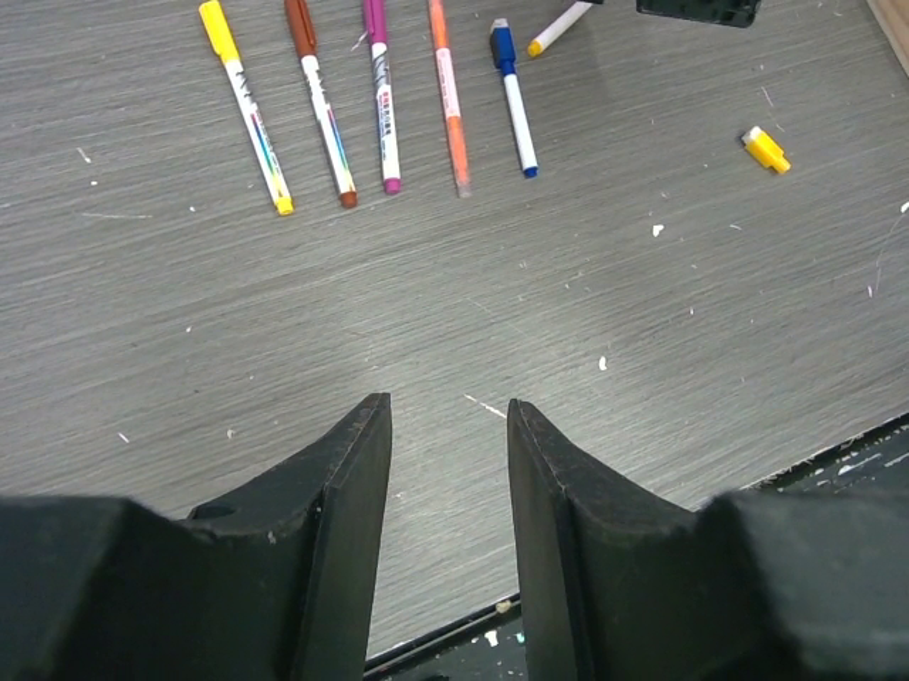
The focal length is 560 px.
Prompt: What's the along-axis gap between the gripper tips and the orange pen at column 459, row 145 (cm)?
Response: 25.2 cm

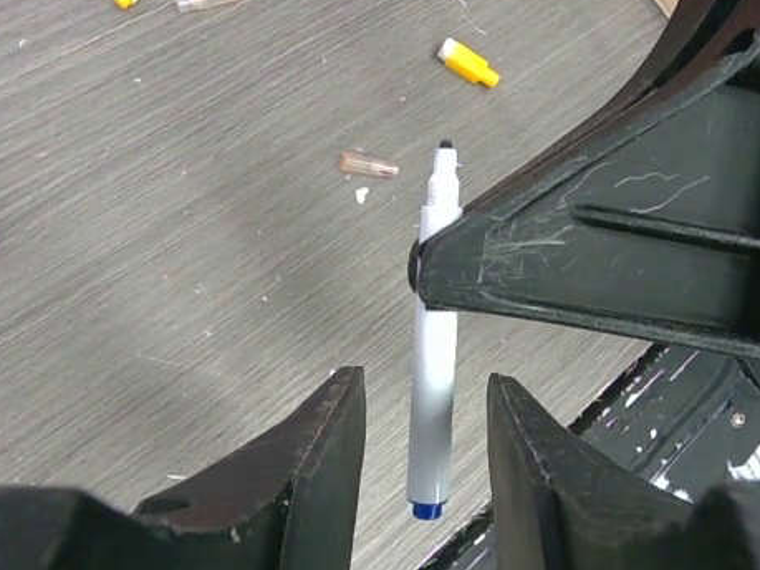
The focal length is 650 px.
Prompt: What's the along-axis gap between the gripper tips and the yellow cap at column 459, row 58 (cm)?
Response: 29.2 cm

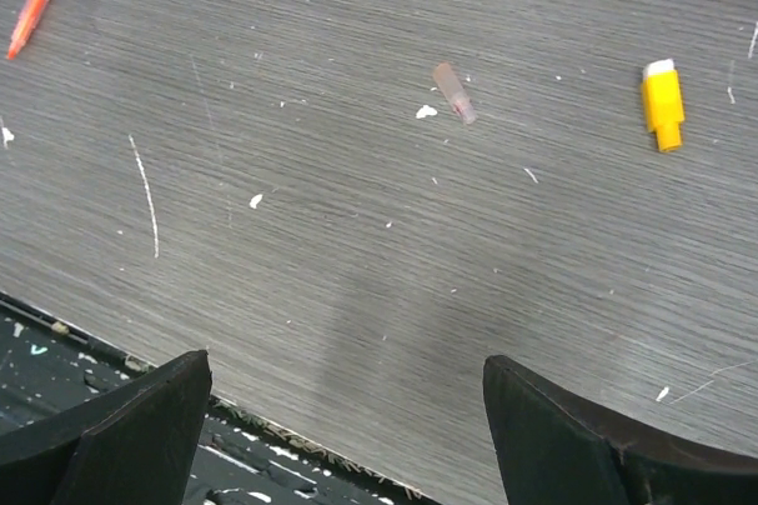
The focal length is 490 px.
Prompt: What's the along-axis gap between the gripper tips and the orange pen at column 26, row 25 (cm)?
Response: 26.4 cm

